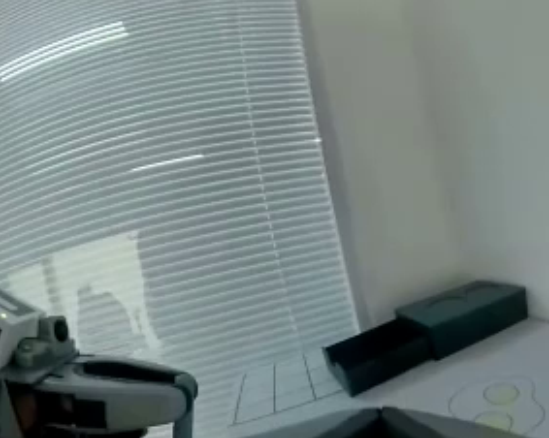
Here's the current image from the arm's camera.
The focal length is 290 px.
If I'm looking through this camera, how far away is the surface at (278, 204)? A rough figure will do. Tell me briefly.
In this image, the depth of the surface at (278, 204) is roughly 71 centimetres.
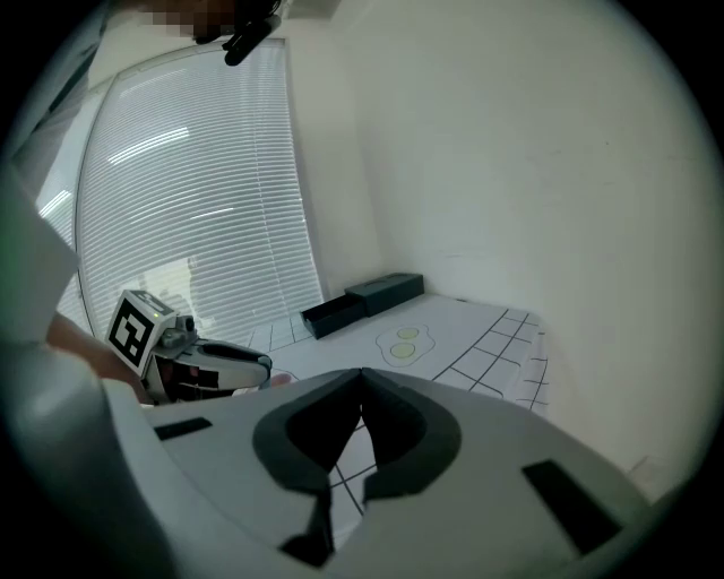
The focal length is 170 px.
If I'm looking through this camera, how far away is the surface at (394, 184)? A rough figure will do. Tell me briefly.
In this image, the depth of the surface at (394, 184) is roughly 56 centimetres.
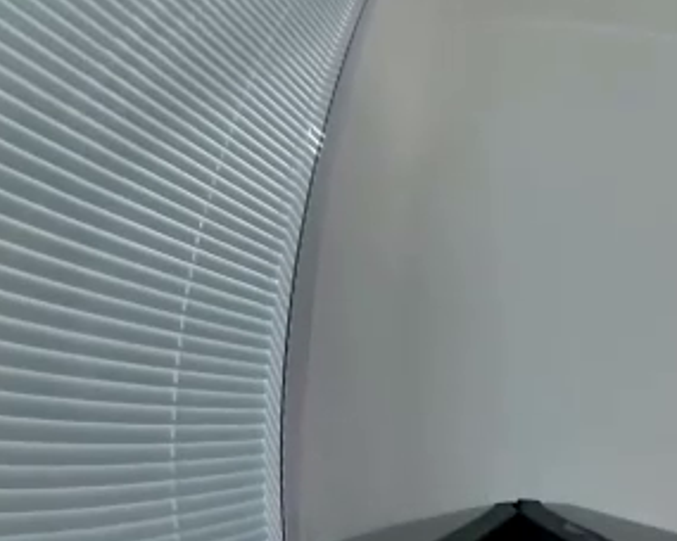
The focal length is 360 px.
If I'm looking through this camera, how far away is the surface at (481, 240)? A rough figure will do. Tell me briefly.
In this image, the depth of the surface at (481, 240) is roughly 71 centimetres.
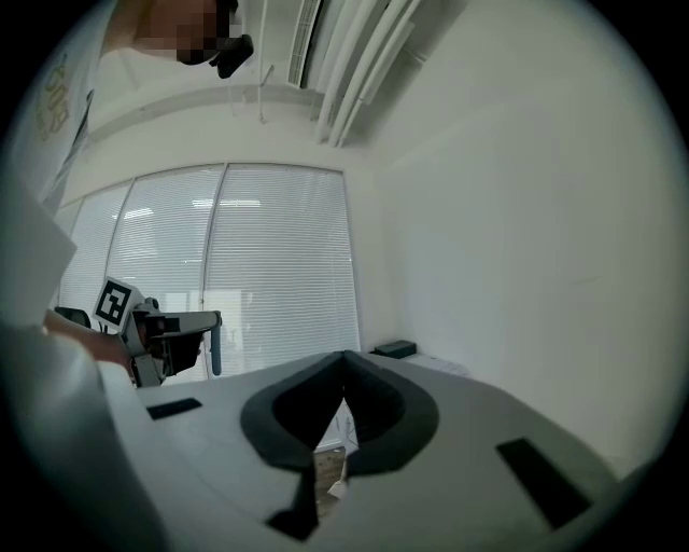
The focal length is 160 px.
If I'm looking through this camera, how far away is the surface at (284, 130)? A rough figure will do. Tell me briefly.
In this image, the depth of the surface at (284, 130) is roughly 130 centimetres.
